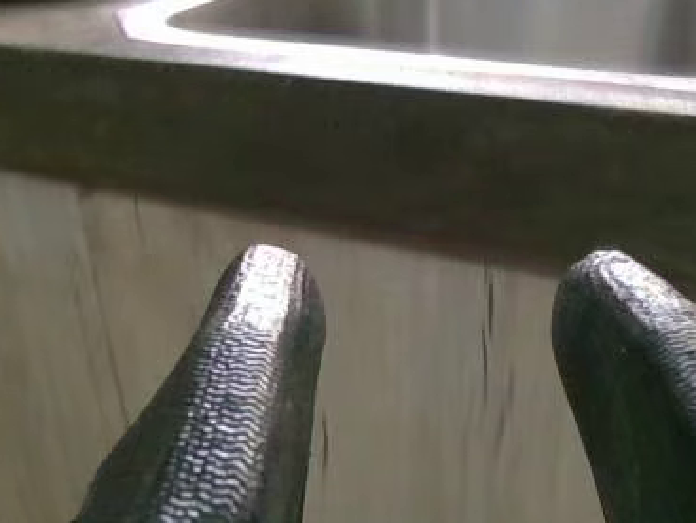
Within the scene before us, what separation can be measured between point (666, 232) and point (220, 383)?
0.931ft

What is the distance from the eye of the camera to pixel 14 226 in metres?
0.55

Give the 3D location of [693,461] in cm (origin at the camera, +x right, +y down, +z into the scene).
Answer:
(2.9, 1.7, 6.5)

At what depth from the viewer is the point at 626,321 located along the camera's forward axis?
82mm

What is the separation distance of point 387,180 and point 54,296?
0.31m

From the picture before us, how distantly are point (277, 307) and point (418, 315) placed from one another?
1.098 feet

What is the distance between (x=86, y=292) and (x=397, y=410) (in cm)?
23.9

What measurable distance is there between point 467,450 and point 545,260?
0.467 ft

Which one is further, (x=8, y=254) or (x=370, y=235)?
(x=8, y=254)

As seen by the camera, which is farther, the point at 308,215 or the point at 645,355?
the point at 308,215

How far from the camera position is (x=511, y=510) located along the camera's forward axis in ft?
1.47

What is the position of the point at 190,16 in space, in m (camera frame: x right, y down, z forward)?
(-0.116, -0.181, 0.559)

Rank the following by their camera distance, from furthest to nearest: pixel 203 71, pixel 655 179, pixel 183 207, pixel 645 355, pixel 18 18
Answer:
pixel 18 18
pixel 183 207
pixel 203 71
pixel 655 179
pixel 645 355

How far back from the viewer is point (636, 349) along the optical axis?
0.08 metres

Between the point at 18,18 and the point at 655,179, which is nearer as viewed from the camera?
the point at 655,179

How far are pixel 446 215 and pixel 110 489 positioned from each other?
302 mm

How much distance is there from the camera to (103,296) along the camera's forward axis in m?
0.54

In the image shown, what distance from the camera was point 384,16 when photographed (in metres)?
0.79

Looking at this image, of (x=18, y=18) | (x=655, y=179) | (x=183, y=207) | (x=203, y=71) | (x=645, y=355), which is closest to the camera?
(x=645, y=355)

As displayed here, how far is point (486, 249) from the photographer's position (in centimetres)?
36.2

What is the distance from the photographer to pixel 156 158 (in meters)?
0.43

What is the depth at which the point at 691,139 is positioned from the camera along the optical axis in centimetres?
29.0

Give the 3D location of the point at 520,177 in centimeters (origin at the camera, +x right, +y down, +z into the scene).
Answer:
(7.5, -3.7, 33.0)
